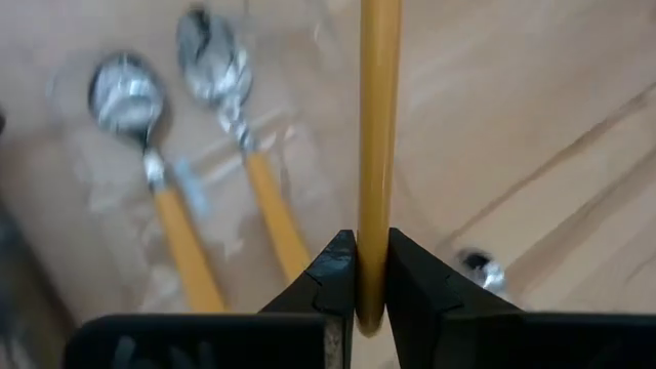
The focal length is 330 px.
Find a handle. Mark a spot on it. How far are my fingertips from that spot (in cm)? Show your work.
Where the fingertips would meet: at (361, 245), depth ≈ 11.0 cm
Handle: at (292, 255), depth ≈ 22.3 cm
Ahead = object depth - fingertip depth = 22.3 - 11.0 = 11.3 cm
Right of the fingertips ≈ -3.6 cm
Down from the fingertips ≈ 2.7 cm
Total distance = sqrt(ahead^2 + right^2 + down^2) = sqrt(11.3^2 + (-3.6)^2 + 2.7^2) = 12.2 cm
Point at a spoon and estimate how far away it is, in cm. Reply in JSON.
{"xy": [126, 91], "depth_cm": 21.4}
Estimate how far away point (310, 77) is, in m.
0.246
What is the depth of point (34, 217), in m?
0.199
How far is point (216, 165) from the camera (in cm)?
22.4
